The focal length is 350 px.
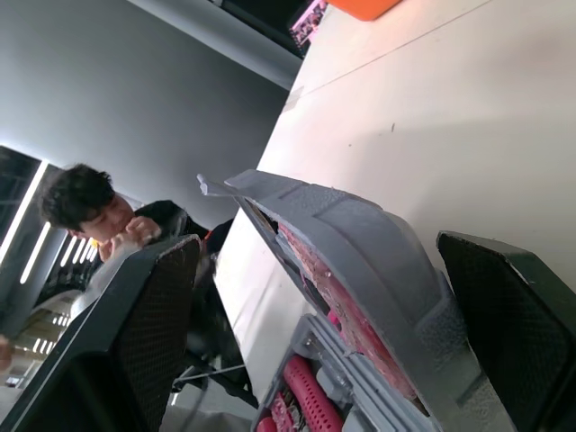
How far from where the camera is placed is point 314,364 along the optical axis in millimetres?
266

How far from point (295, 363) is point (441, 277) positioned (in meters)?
0.218

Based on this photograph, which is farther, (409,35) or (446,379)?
(409,35)

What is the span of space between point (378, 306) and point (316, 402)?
0.638 feet

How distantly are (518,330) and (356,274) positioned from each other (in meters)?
0.032

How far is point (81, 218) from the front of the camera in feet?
3.077

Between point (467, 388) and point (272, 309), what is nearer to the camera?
point (467, 388)

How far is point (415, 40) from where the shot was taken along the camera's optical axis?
0.328 m

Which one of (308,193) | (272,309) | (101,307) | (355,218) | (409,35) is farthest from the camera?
(272,309)

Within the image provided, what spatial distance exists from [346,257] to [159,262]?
0.038 meters

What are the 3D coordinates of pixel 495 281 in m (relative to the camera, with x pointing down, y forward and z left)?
(0.013, 0.071, -0.043)

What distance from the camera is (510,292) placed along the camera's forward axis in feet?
0.220

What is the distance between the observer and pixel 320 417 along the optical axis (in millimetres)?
225

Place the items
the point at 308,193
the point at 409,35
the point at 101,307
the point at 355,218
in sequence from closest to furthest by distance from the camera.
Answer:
the point at 101,307 → the point at 355,218 → the point at 308,193 → the point at 409,35

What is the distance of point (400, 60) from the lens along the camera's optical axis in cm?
33.7

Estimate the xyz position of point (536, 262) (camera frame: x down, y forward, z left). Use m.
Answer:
(0.009, 0.068, -0.049)

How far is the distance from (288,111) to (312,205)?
67.1cm

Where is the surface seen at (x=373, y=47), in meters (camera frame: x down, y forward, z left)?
(-0.205, 0.417, -0.102)

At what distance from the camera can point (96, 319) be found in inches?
2.30

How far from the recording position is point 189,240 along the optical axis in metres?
0.091

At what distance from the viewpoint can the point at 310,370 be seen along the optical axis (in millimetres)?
264

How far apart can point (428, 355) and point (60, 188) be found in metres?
1.063

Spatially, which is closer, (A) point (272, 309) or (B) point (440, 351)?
(B) point (440, 351)
